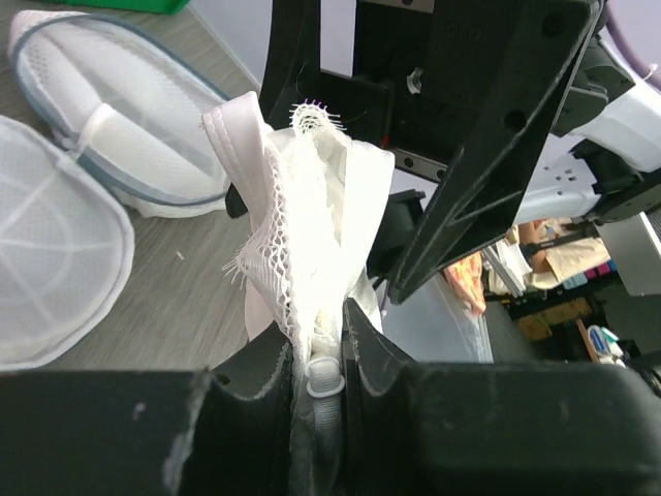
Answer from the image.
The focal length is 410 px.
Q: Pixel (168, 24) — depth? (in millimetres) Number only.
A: 509
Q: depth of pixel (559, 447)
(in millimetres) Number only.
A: 30
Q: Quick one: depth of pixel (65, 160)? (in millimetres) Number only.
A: 286
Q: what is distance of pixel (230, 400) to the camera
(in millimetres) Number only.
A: 37
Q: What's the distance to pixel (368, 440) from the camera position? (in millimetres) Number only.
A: 55
